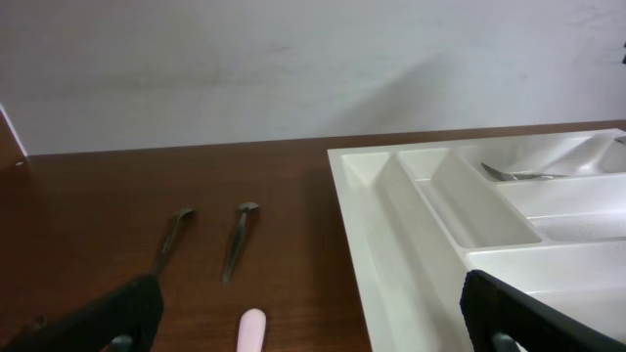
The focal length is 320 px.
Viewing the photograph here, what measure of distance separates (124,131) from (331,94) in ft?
1.314

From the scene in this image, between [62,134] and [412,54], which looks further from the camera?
[62,134]

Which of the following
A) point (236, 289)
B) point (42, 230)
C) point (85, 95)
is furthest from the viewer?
point (85, 95)

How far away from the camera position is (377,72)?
572 mm

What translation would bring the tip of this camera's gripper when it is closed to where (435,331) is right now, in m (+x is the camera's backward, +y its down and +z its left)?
(-0.180, 0.101, -0.107)

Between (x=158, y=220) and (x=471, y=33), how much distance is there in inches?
22.98

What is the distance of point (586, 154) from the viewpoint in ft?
1.525

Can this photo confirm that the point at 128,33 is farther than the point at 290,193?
Yes

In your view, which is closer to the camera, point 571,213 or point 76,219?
point 571,213

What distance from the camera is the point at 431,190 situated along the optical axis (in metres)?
0.462

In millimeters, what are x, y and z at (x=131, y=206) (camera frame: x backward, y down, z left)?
(-455, 43, 263)

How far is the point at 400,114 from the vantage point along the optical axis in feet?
2.013

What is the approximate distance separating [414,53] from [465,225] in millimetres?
324

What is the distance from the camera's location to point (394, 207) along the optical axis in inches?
16.57

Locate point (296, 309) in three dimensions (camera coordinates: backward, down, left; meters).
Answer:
(-0.295, 0.123, 0.016)

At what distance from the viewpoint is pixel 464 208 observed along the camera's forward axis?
1.341ft

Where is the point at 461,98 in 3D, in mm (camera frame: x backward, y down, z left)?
(-601, -150, -280)

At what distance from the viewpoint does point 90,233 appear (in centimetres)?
40.6

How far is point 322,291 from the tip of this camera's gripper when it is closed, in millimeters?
231

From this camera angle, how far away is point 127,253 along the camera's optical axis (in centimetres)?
37.1

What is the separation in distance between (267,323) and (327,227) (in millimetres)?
145

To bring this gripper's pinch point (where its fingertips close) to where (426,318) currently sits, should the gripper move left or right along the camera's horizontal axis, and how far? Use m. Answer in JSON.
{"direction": "right", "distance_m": 0.103}

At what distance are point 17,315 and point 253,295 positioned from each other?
22.8 centimetres

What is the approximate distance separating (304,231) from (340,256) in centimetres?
6.2

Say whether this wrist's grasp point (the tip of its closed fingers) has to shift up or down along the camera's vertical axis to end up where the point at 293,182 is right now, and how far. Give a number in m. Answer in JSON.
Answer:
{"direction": "up", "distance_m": 0.025}

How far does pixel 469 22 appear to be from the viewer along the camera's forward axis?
537 mm

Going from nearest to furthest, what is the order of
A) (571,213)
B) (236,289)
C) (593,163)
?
(236,289) → (571,213) → (593,163)
